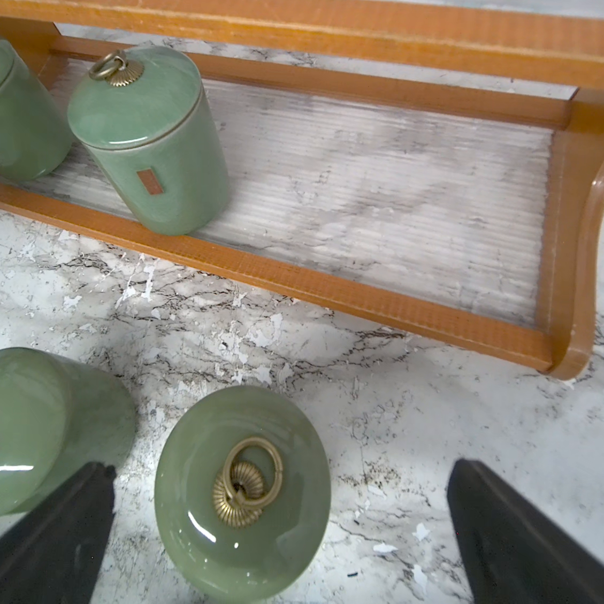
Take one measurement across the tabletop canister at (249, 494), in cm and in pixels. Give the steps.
Physical size ≈ 7.1 cm
Edge pixels: (154, 494), (330, 494)
Size in the image = 330 − 154 = 176 px
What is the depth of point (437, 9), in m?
0.121
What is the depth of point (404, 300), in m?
0.226
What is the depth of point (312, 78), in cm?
31.1
